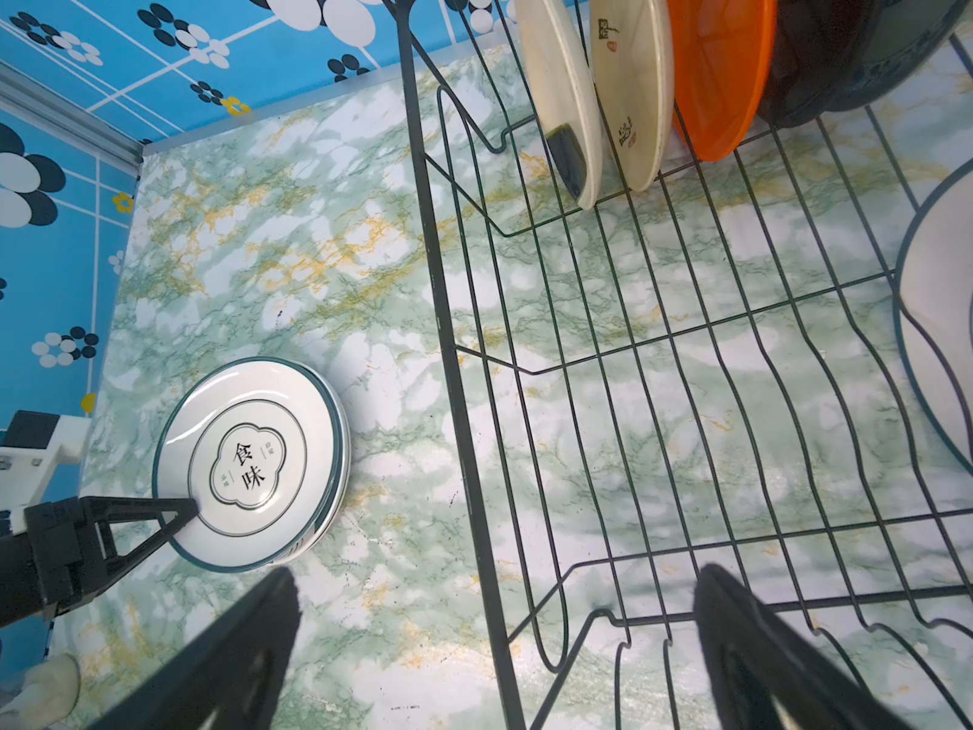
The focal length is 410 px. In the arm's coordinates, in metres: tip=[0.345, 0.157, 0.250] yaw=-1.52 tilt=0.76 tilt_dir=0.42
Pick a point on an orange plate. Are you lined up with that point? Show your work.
Orange plate: pixel (727, 100)
Going straight down, the gripper lands at: (587, 503)
Error right in the picture ≈ 0.103 m
Error up in the picture ≈ 0.232 m
Picture right, in the arm's axes = (cos(yaw), sin(yaw)) = (cos(-1.52), sin(-1.52)) = (0.051, -0.999)
Picture up, in the arm's axes = (-sin(yaw), cos(yaw)) = (0.999, 0.051)
Move = error right × picture right + error up × picture up = 0.103 × (0.051, -0.999) + 0.232 × (0.999, 0.051) = (0.237, -0.091) m
Target = tip + move = (0.345, 0.157) + (0.237, -0.091) = (0.582, 0.066) m
Length of the move = √(0.237² + (-0.091)²) = 0.254 m
Lined up (within 0.02 m)? 0.254 ≥ 0.02, so no
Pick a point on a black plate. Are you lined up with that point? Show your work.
Black plate: pixel (840, 36)
Going straight down, the gripper lands at: (587, 503)
Error right in the picture ≈ 0.155 m
Error up in the picture ≈ 0.239 m
Picture right, in the arm's axes = (cos(yaw), sin(yaw)) = (cos(-1.52), sin(-1.52)) = (0.051, -0.999)
Picture up, in the arm's axes = (-sin(yaw), cos(yaw)) = (0.999, 0.051)
Move = error right × picture right + error up × picture up = 0.155 × (0.051, -0.999) + 0.239 × (0.999, 0.051) = (0.247, -0.143) m
Target = tip + move = (0.345, 0.157) + (0.247, -0.143) = (0.592, 0.014) m
Length of the move = √(0.247² + (-0.143)²) = 0.285 m
Lined up (within 0.02 m)? 0.285 ≥ 0.02, so no
